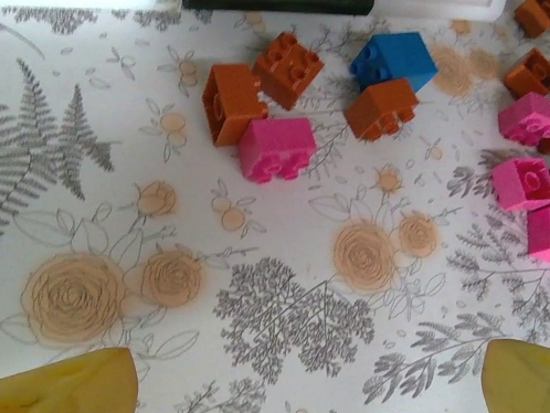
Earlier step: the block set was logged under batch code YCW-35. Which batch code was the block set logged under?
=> YCW-35
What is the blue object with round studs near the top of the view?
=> A toy building block
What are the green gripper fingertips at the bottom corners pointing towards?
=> The fingertips are yellow, not green; they point up towards the blocks.
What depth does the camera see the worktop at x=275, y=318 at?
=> About 215 mm.
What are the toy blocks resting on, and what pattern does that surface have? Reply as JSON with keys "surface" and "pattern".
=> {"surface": "white tabletop or cloth", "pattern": "flowers and leaves"}
